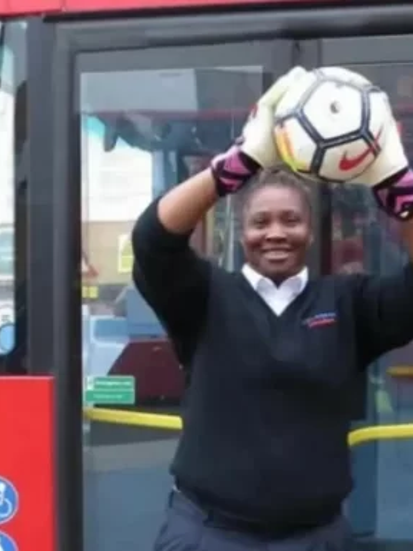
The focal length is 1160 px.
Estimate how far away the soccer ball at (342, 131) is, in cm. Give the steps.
Edges: (274, 123), (395, 123)
True size ≈ 21.6 cm
Size in the image = 395 - 274 = 121 px
Distance = focal length × true size / size in the image = 1160 × 21.6 / 121 = 207.1 cm
